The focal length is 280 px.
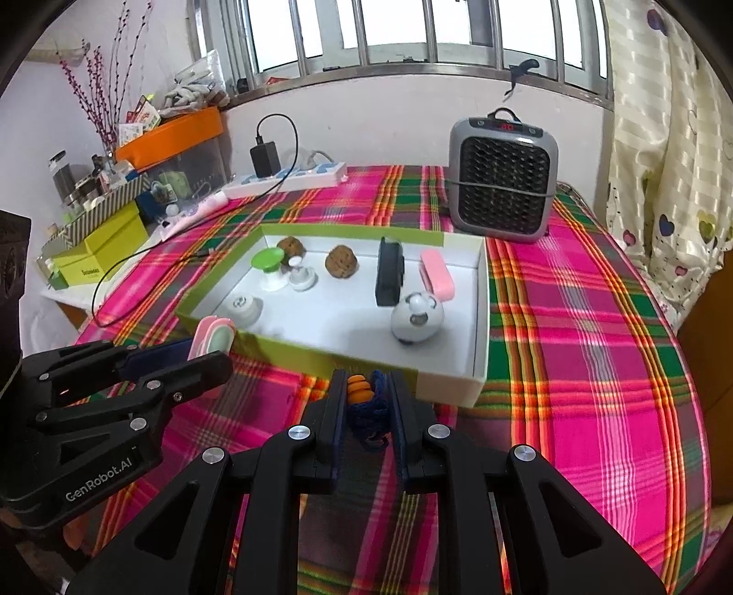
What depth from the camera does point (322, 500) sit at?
12.9 cm

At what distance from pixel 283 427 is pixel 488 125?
30.8 cm

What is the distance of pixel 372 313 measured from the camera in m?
0.226

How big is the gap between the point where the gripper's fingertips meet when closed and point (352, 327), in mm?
92

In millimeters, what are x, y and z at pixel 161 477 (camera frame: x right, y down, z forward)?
(-145, 122, 134)

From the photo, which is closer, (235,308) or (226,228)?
(235,308)

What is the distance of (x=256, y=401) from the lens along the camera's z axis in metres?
0.179

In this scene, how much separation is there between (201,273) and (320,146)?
0.422 meters

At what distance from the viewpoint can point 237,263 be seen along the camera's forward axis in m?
0.270

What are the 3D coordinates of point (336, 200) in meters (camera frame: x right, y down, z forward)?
(-0.043, -0.160, 0.402)

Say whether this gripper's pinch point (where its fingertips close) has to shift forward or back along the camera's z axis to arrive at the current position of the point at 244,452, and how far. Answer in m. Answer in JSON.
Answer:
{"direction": "back", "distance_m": 0.057}

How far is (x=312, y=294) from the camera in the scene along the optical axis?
0.823 feet

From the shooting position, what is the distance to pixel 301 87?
1.537 feet

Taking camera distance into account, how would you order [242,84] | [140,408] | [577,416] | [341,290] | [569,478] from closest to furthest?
[140,408], [569,478], [577,416], [341,290], [242,84]

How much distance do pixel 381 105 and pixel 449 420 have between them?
0.582m

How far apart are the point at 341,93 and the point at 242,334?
55.3cm

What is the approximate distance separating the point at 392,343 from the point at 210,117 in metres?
0.640

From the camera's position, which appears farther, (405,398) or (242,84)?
(242,84)

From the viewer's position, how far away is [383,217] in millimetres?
342

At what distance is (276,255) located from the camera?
25.1 centimetres

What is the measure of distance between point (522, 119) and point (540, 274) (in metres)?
0.422

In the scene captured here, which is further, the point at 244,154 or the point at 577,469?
the point at 244,154

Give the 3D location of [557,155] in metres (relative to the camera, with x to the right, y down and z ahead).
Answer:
(0.191, -0.150, 0.201)

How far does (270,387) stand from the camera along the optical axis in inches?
7.34

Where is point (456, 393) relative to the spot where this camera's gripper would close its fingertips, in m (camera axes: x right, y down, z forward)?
(0.052, 0.013, 0.021)

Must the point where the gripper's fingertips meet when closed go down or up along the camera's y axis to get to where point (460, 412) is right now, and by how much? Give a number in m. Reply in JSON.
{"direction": "down", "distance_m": 0.028}

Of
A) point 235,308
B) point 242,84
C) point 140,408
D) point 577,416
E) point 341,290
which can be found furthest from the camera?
point 242,84
